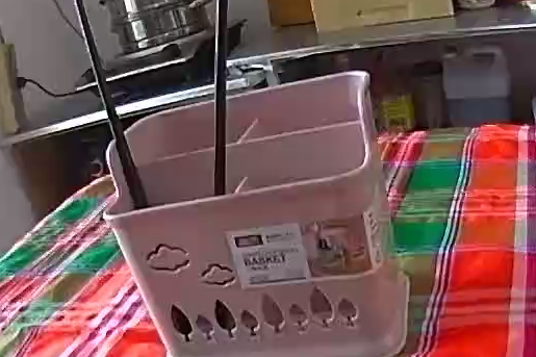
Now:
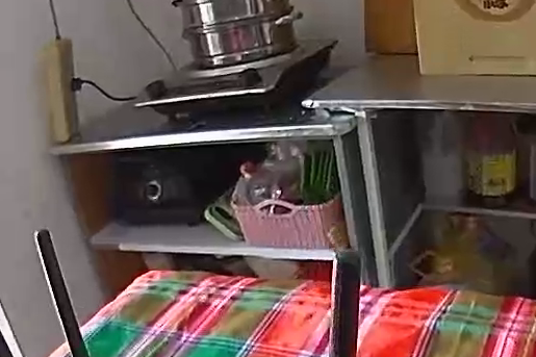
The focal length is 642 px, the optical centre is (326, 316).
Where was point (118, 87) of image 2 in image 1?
[57, 85]
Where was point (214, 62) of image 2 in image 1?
[140, 46]
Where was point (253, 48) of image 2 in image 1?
[172, 30]
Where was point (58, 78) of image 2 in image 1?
[5, 78]
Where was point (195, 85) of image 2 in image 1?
[124, 65]
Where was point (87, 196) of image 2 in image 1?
[39, 181]
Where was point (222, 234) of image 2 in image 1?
hidden
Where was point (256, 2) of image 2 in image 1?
out of view
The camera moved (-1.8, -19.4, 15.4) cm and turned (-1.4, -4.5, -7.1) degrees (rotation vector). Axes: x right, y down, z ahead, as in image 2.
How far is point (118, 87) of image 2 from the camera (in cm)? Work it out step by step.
Match in image 1: (57, 85)
Lens distortion: too large to triangulate
Estimated depth ≈ 148.4 cm
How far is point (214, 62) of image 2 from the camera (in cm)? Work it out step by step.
Match in image 1: (140, 46)
Lens distortion: too large to triangulate
Estimated depth ≈ 125.6 cm
